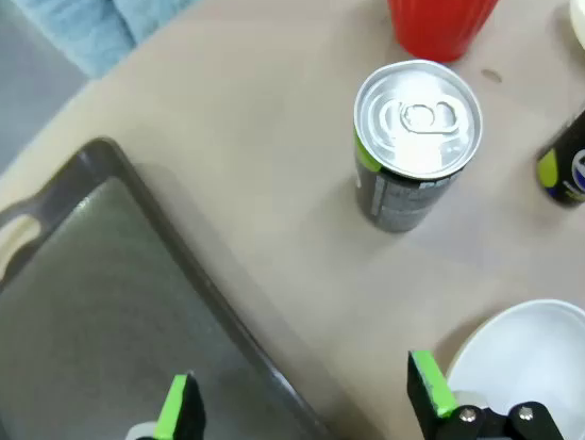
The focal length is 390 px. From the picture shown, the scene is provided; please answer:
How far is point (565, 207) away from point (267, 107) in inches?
9.03

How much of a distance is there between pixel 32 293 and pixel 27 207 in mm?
73

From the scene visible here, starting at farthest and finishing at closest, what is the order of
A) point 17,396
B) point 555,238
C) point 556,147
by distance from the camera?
point 17,396 > point 555,238 > point 556,147

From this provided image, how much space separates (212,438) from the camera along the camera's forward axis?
22.5cm

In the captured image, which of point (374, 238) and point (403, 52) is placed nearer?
point (374, 238)

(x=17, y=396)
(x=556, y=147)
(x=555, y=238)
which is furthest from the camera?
(x=17, y=396)

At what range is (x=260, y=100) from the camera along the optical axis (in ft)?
0.908

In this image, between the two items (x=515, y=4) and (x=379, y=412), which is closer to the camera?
(x=379, y=412)

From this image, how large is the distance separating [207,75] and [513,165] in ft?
0.790

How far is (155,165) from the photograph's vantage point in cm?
27.8

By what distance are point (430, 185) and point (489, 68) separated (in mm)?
184

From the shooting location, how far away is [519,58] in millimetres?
256

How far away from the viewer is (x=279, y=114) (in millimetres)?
272

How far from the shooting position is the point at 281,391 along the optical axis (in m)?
0.225

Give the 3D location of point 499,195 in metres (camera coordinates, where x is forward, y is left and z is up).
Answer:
(0.236, -0.140, 0.017)

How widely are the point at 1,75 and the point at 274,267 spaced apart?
5.684 ft

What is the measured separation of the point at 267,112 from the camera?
0.897ft

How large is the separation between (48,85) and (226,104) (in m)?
1.293

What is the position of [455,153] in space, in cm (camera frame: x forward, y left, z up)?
(13.5, -6.1, 2.5)

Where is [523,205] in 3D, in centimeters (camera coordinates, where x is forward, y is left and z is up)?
(23.2, -15.8, 1.0)

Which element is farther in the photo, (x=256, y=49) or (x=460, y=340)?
(x=256, y=49)

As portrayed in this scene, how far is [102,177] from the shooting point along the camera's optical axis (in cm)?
27.9

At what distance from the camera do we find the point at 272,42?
288mm
